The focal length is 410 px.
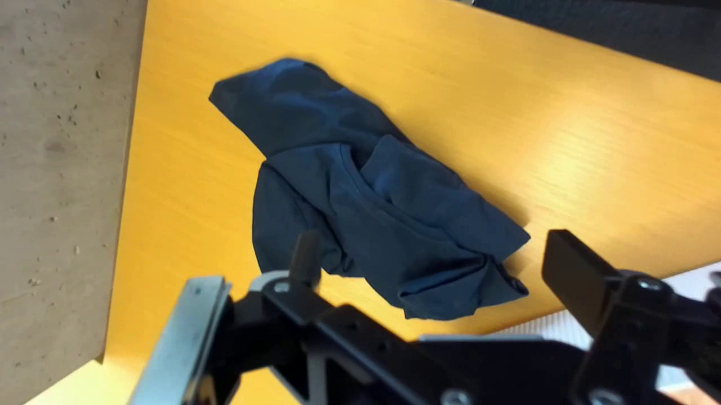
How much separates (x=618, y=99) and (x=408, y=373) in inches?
16.17

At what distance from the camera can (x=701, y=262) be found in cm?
39.7

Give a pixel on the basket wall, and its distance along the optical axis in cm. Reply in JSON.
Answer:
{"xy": [555, 325], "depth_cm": 44.9}

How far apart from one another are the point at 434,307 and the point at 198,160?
385 mm

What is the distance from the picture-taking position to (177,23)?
54.8 centimetres

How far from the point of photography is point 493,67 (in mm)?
420

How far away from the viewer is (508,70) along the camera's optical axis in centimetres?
41.6

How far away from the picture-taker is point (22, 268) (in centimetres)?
54.3

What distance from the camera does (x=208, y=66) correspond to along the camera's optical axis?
54.5 cm

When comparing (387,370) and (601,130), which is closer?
(387,370)

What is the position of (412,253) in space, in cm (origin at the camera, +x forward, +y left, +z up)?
(43.0, -5.4, -5.2)

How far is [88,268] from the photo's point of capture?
646 millimetres

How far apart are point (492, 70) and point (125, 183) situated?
1.847 feet

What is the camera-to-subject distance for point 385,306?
537 millimetres

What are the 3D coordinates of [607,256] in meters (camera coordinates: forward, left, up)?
(0.427, -0.255, -0.055)

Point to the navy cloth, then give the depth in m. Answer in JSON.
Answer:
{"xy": [366, 197], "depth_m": 0.438}

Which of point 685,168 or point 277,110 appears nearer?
point 685,168

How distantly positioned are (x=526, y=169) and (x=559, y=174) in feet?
0.10

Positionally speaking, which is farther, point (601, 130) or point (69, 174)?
point (69, 174)
